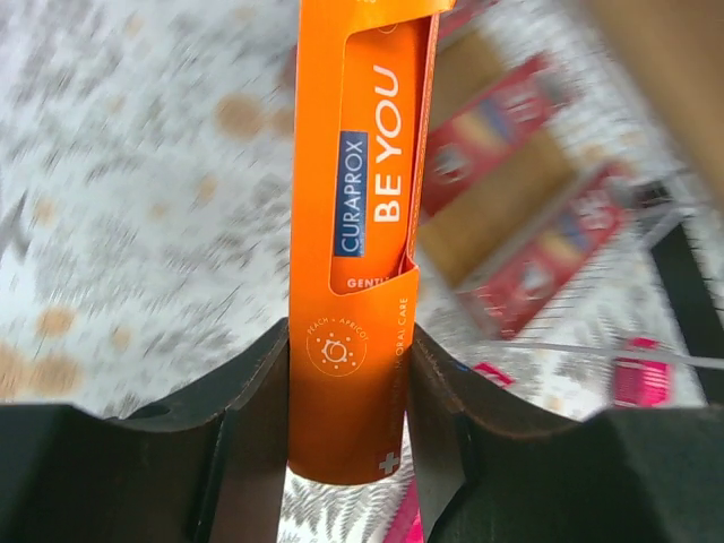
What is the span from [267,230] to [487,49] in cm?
27.2

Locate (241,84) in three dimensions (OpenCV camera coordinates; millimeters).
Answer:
(-94, -160, 370)

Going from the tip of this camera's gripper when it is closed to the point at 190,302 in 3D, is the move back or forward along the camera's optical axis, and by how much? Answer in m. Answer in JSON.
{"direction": "forward", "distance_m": 0.194}

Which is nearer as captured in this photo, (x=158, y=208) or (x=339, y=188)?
(x=339, y=188)

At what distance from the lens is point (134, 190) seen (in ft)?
1.117

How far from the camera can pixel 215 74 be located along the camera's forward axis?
0.365m

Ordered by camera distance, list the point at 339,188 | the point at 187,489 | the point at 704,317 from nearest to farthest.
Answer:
the point at 187,489, the point at 339,188, the point at 704,317

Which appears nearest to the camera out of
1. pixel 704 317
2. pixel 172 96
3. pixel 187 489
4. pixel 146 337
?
pixel 187 489

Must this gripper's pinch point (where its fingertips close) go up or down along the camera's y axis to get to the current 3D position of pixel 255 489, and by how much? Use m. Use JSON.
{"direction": "down", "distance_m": 0.022}

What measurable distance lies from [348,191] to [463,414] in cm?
6.2

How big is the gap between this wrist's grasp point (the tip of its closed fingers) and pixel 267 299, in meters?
0.220

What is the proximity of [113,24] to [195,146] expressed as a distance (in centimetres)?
11.5

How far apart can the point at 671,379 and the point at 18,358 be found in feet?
1.932

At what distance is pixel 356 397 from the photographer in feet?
0.395

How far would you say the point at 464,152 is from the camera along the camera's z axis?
14.10 inches

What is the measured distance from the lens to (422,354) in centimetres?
11.0

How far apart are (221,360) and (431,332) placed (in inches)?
7.07

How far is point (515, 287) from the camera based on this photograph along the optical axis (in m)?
0.355

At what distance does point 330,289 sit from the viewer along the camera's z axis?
0.114 m

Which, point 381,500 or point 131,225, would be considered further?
point 381,500

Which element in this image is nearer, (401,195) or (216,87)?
(401,195)

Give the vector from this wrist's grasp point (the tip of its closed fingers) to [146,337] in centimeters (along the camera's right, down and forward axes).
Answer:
(-15.4, 2.9, 18.3)

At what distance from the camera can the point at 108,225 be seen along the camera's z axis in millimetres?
333

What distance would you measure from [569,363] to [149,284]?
15.09 inches

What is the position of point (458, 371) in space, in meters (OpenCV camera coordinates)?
(0.023, 0.021, 0.097)

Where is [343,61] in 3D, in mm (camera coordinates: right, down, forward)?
(-2, -49, 102)

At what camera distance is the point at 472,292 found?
354 millimetres
